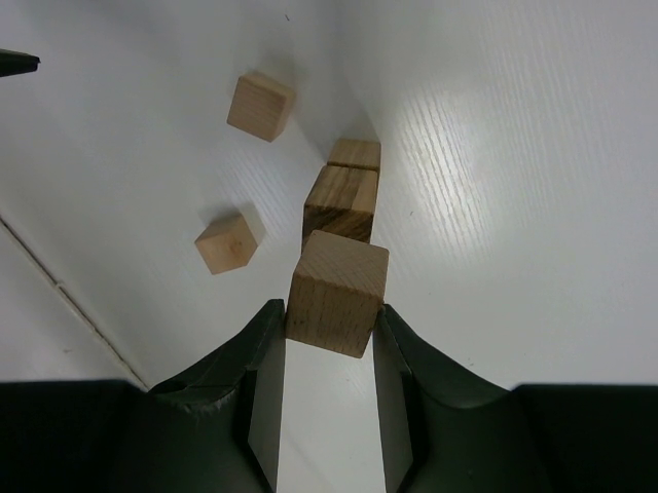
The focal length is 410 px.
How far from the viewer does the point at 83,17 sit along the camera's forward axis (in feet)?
0.820

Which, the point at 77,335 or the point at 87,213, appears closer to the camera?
the point at 87,213

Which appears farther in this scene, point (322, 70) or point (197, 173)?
point (197, 173)

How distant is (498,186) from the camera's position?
275mm

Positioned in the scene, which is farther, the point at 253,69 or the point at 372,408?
the point at 372,408

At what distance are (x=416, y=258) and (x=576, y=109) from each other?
141mm

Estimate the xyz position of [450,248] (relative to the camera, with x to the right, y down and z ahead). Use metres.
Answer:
(0.085, -0.003, 0.301)

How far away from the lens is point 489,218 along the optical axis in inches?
11.28

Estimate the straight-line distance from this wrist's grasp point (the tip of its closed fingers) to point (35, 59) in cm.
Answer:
16.0

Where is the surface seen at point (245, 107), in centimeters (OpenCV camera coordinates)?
(-5.4, -8.6, 24.0)

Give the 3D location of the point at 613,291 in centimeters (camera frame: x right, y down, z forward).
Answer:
(21.0, 3.0, 30.4)

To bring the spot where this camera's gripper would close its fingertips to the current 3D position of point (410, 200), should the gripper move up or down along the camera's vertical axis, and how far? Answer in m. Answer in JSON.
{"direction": "up", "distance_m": 0.057}

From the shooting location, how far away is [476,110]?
0.832 feet

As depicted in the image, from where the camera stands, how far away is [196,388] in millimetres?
70

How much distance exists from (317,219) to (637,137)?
0.725 ft

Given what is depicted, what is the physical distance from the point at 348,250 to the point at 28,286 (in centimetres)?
34.4

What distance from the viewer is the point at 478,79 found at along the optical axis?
24.5cm

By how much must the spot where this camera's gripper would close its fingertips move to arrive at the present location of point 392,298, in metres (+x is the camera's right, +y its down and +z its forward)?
(0.048, 0.016, 0.178)

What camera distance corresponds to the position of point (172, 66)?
0.848 ft

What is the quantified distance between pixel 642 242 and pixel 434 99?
0.182 m

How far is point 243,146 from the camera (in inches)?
11.01

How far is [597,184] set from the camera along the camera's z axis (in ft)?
0.878

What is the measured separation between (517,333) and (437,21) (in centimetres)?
24.1

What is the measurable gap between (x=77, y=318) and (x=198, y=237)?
172 millimetres

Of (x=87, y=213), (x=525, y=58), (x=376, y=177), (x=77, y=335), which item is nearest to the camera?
(x=376, y=177)

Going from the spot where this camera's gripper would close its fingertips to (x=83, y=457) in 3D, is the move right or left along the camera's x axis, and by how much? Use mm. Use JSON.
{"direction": "left", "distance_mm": 18}

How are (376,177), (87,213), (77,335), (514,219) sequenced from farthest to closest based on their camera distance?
(77,335) → (87,213) → (514,219) → (376,177)
